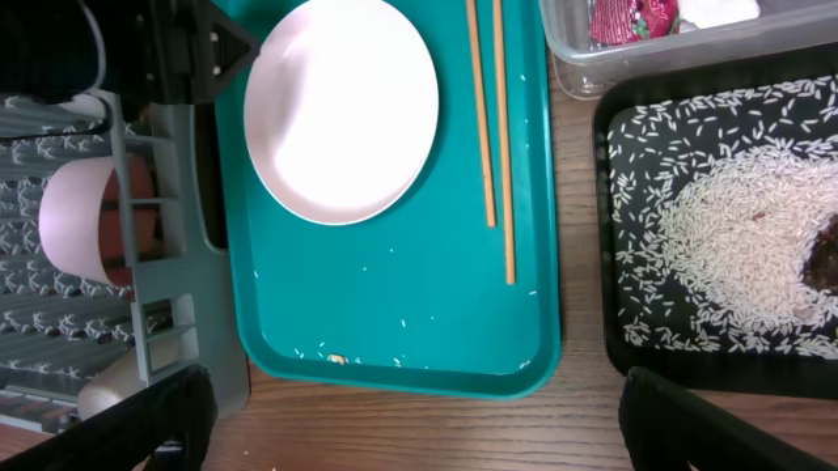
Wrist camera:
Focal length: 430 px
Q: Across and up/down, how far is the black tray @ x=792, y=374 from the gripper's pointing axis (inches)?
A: 9.1 inches to the right / 4.5 inches down
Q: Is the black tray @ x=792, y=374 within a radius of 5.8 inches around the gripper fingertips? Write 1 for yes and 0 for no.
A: 0
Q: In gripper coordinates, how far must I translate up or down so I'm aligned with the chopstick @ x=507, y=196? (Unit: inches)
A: 1.4 inches down
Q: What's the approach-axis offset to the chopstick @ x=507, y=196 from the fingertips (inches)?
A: roughly 8.9 inches
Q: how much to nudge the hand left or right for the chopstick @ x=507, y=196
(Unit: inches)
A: 2.6 inches to the right
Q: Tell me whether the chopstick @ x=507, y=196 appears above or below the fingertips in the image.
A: above
